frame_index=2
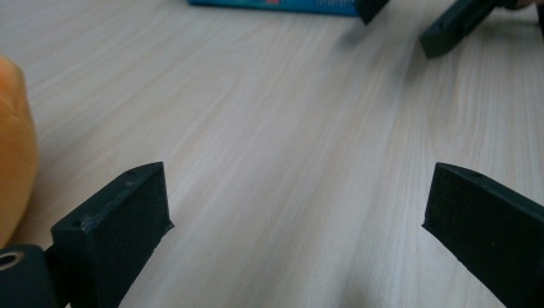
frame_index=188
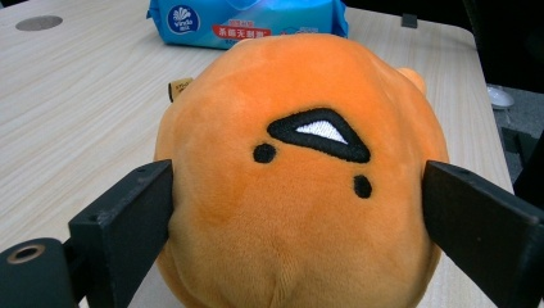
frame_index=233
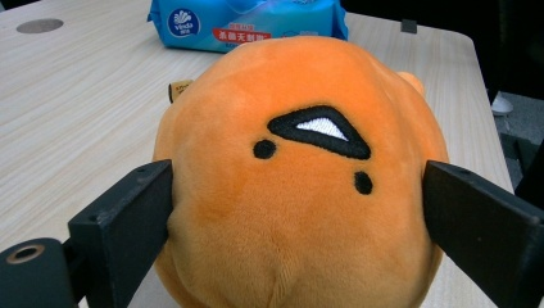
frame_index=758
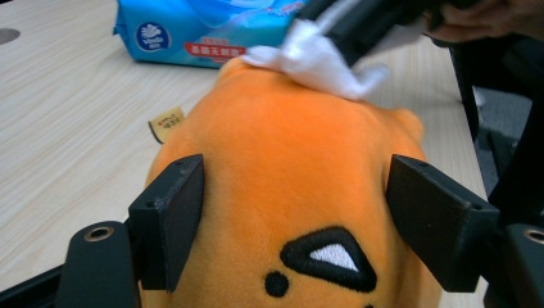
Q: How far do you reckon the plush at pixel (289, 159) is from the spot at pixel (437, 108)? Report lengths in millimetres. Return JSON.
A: {"result_mm": 258}
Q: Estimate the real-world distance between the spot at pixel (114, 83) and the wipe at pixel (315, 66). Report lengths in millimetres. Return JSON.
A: {"result_mm": 239}
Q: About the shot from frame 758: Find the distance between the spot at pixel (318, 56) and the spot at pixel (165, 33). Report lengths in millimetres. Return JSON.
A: {"result_mm": 218}
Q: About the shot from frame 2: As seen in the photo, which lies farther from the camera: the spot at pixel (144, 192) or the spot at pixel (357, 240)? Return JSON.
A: {"result": "spot at pixel (357, 240)"}
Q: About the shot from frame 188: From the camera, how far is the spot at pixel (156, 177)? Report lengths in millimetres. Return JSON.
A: {"result_mm": 75}
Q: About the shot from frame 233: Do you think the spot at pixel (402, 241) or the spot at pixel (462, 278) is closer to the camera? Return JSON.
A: {"result": "spot at pixel (402, 241)"}
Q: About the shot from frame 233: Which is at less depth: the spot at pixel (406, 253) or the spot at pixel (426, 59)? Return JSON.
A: {"result": "spot at pixel (406, 253)"}
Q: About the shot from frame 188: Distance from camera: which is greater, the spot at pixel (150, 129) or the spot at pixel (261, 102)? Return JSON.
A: {"result": "spot at pixel (150, 129)"}
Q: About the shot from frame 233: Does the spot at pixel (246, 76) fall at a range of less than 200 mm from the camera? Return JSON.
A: {"result": true}
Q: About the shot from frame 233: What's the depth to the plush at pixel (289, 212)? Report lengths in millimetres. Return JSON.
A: {"result_mm": 72}
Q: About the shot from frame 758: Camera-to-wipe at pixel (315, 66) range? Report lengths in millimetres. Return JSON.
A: {"result_mm": 105}
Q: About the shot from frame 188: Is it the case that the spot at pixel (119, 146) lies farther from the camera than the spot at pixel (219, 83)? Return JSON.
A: {"result": true}
